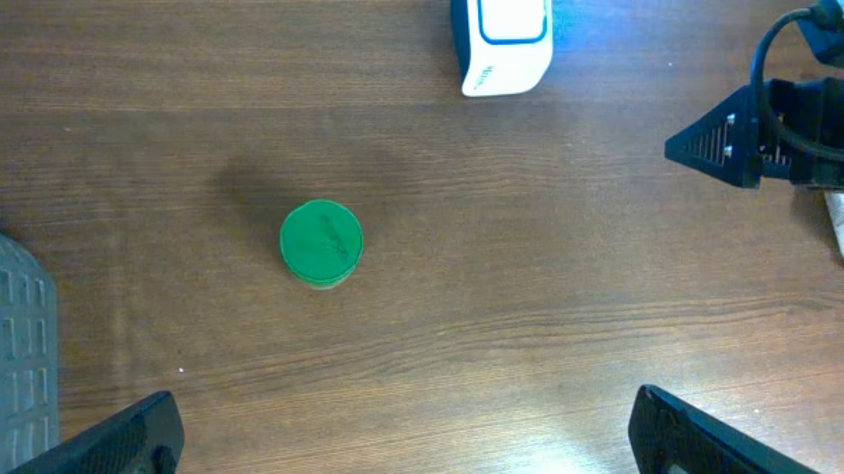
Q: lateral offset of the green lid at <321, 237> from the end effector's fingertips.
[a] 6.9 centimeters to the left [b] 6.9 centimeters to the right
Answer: a
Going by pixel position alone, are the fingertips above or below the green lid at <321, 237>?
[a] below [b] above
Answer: a
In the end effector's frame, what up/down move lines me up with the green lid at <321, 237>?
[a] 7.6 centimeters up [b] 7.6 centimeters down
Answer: b
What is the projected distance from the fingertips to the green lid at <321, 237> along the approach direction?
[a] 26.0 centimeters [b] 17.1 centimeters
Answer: a
